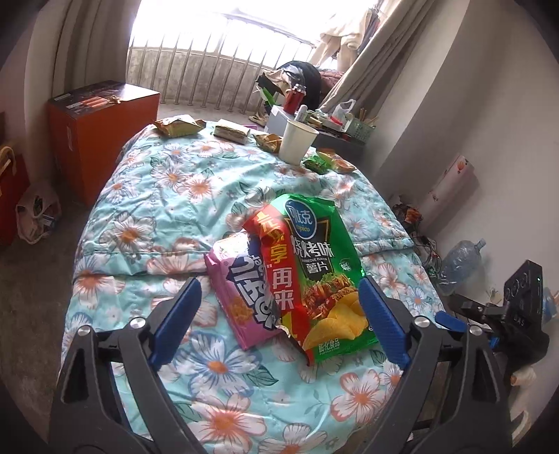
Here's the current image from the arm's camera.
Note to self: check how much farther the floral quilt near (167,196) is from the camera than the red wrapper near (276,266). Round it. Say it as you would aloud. five centimetres
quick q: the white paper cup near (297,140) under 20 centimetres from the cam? no
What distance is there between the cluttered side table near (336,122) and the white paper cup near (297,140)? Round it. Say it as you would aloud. one hundred four centimetres
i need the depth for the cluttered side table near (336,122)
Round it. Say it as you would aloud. one hundred twenty-seven centimetres
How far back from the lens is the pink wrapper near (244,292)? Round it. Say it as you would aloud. twenty centimetres
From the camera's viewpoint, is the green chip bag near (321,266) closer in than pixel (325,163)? yes
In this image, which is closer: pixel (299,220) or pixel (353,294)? pixel (353,294)
